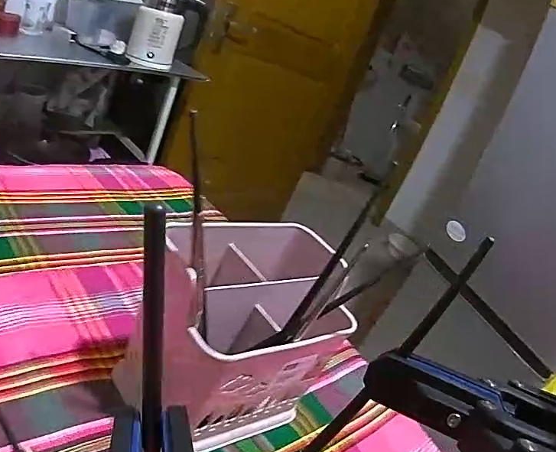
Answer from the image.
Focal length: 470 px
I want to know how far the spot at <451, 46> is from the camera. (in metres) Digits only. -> 3.343
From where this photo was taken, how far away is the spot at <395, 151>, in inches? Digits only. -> 158.9
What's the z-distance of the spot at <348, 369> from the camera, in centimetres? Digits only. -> 49.1
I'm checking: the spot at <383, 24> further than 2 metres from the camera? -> Yes.
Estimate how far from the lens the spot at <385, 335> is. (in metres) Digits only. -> 1.350
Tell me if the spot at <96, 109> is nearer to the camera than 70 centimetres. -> No.
